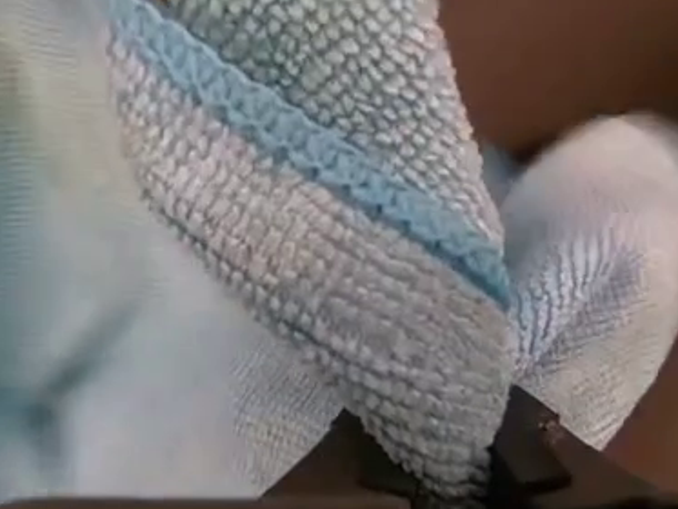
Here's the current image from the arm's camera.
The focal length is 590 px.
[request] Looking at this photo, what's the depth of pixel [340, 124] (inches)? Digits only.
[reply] 3.5
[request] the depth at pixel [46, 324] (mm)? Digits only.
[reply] 160
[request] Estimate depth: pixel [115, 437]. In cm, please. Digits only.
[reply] 15.2
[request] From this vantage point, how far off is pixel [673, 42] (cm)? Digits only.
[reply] 18.4
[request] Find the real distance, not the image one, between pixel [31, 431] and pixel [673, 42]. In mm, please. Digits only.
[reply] 222
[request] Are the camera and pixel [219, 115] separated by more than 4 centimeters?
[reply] Yes.
